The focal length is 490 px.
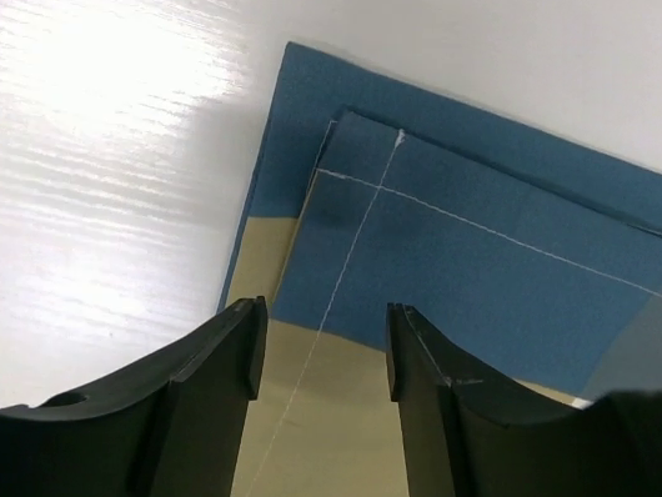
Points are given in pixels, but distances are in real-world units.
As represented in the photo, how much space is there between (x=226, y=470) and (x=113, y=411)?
0.196 feet

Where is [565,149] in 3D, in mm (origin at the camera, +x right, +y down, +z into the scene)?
(84, -36, 174)

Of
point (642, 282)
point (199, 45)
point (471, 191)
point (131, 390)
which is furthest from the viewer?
point (642, 282)

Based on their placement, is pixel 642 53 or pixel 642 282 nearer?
pixel 642 53

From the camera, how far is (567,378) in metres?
0.211

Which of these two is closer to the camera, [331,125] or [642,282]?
[331,125]

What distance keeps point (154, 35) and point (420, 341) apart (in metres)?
0.119

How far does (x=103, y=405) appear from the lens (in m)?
0.071

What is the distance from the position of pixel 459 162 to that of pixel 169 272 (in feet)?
0.360

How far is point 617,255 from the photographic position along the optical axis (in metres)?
0.191

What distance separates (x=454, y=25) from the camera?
0.156 metres

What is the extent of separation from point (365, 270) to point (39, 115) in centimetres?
11.8

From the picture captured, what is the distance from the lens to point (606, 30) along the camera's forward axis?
0.529ft

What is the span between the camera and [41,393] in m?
0.188

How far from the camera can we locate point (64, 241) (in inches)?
6.61

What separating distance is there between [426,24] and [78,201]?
127 millimetres

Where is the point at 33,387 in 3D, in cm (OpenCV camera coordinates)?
(-11.3, 5.3, 18.6)

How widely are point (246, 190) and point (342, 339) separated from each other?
6.8 cm

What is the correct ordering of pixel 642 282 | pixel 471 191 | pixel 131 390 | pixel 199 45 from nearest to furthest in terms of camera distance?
pixel 131 390 < pixel 199 45 < pixel 471 191 < pixel 642 282

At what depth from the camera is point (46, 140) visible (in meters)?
0.156

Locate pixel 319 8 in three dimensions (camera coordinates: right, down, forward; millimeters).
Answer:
(-4, -73, 150)

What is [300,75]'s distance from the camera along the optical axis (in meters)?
0.157
